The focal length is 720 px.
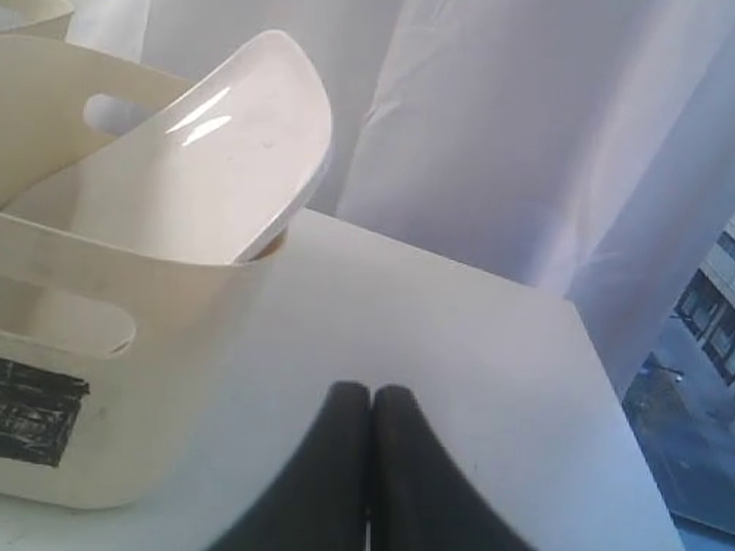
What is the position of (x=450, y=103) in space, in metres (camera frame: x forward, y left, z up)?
(0.740, -0.086, 0.178)

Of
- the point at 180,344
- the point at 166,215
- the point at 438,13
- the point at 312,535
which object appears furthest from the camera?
the point at 438,13

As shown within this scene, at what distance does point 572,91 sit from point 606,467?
0.390 meters

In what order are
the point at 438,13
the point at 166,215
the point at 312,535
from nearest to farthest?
the point at 312,535
the point at 166,215
the point at 438,13

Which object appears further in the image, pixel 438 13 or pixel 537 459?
pixel 438 13

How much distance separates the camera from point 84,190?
484 millimetres

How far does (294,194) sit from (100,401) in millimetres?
116

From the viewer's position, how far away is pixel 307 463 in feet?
0.296

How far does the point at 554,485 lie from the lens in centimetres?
47.7

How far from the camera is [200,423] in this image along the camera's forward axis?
0.417 m

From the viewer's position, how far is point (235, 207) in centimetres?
35.6

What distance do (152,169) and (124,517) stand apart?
0.222 meters

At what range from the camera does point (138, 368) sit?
297 millimetres

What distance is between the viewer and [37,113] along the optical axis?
0.470m

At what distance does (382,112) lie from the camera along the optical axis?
0.750 m

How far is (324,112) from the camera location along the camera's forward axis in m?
0.340

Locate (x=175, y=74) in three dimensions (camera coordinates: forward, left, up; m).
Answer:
(0.752, 0.200, 0.211)

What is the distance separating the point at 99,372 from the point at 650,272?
66.4 centimetres

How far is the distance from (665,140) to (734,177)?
8.8 cm

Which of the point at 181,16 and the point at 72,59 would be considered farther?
the point at 181,16

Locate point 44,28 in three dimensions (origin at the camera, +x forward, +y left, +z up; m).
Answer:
(0.494, 0.221, 0.169)

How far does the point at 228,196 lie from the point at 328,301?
0.232 m

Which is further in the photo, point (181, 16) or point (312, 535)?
point (181, 16)
